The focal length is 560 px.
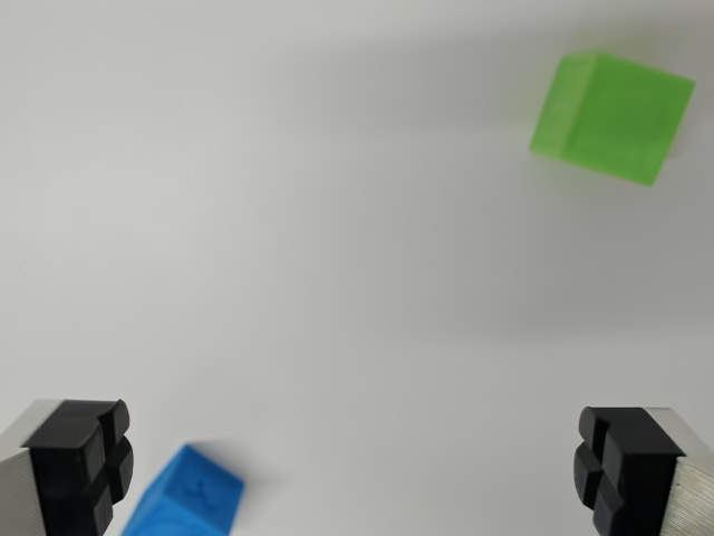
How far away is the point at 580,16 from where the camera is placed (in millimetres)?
324

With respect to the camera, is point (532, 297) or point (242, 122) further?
point (532, 297)

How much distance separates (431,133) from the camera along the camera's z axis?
34.2cm

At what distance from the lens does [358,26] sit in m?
0.33

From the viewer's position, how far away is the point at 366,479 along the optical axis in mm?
412

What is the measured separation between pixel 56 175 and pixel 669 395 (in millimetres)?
427

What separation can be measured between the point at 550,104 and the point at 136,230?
26.3 cm

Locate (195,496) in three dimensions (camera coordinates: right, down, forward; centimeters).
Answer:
(-11.2, 14.8, 37.3)

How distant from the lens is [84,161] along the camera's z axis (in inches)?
13.60

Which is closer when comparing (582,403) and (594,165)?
(594,165)

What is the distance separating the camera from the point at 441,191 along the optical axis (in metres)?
0.35

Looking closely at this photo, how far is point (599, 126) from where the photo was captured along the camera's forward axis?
29.0 centimetres

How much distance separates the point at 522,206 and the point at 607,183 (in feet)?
0.17

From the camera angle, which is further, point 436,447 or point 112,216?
point 436,447

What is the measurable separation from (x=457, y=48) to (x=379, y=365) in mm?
207

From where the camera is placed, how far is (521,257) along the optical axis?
0.36 metres

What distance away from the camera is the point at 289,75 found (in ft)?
1.09

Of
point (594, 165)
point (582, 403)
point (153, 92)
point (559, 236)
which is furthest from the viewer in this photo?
point (582, 403)

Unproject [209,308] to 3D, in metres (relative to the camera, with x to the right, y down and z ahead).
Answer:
(-0.104, 0.026, 0.374)

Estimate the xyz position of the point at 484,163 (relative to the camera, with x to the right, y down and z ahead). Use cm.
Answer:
(7.3, -6.5, 34.8)

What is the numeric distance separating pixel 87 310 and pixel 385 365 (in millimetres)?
200

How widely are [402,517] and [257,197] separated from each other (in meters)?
0.26

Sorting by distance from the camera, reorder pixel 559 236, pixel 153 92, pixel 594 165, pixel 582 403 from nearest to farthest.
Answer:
1. pixel 594 165
2. pixel 153 92
3. pixel 559 236
4. pixel 582 403
